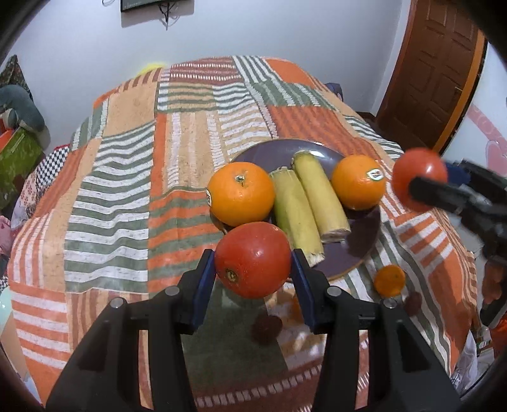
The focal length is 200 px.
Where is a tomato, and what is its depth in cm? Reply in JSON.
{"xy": [253, 260], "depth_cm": 9.6}
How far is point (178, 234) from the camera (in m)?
0.186
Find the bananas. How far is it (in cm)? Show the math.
Location: (312, 202)
Edge pixels: (284, 166), (324, 243)
Apparent span = sqrt((324 - 284)^2 + (243 - 166)^2) = 87 px
Real span: about 9.2 cm
Distance from the camera = focal length * real span / apparent span = 200 * 9.2 / 87 = 21.1 cm
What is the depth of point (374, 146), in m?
0.307
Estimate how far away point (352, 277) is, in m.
0.167
